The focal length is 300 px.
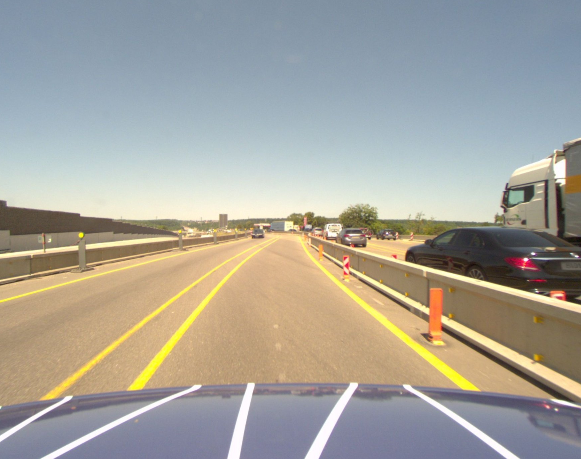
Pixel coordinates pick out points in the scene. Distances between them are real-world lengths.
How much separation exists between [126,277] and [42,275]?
110 inches

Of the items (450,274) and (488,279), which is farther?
(450,274)

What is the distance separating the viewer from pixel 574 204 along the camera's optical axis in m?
10.6

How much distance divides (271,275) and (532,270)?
22.0 feet

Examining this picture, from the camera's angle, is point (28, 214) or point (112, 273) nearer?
point (112, 273)

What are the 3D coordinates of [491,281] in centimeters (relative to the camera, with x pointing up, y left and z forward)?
(-101, -377, 645)

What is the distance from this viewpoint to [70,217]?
42.3 meters

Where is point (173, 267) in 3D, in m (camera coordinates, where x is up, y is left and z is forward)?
(-1.65, 5.25, 12.71)

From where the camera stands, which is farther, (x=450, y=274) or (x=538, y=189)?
(x=538, y=189)

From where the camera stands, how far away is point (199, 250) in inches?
876

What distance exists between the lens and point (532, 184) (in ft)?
39.0

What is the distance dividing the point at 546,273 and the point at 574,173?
6.98 meters

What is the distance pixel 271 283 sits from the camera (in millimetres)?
9037

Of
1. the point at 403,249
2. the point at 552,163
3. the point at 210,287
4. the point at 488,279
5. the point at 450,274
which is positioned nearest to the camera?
the point at 488,279

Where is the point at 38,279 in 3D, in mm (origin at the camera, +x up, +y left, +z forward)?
(-1649, 8405, 8986)

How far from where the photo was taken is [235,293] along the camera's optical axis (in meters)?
7.59

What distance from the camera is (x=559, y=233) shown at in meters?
10.8

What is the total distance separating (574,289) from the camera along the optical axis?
569cm

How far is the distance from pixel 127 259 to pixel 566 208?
1731 centimetres

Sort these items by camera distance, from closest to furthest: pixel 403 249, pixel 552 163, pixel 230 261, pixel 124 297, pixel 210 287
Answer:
pixel 124 297, pixel 210 287, pixel 552 163, pixel 230 261, pixel 403 249

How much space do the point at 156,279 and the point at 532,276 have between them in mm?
9554

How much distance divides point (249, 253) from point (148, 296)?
467 inches

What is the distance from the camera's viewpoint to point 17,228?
2904 cm
